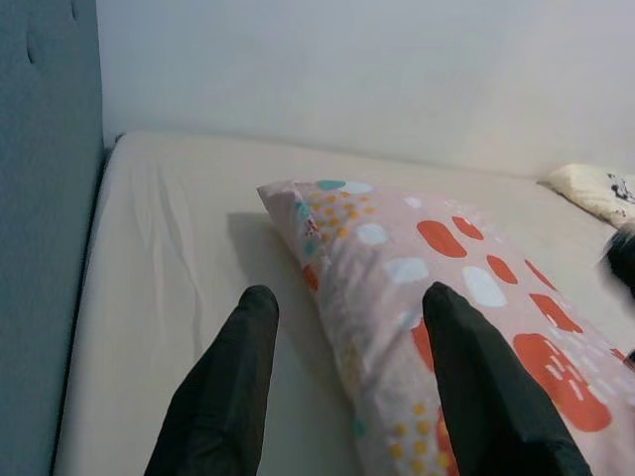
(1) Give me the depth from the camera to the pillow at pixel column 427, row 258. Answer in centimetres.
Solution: Around 42.3 centimetres.
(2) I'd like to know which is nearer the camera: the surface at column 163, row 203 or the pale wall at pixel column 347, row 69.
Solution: The surface at column 163, row 203.
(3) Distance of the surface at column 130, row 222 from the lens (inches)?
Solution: Around 22.2 inches.
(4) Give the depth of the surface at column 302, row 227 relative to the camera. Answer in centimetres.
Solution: Around 48.8 centimetres.
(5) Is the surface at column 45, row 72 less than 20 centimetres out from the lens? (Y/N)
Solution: N.
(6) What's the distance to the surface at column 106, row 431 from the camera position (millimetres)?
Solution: Around 356 millimetres.
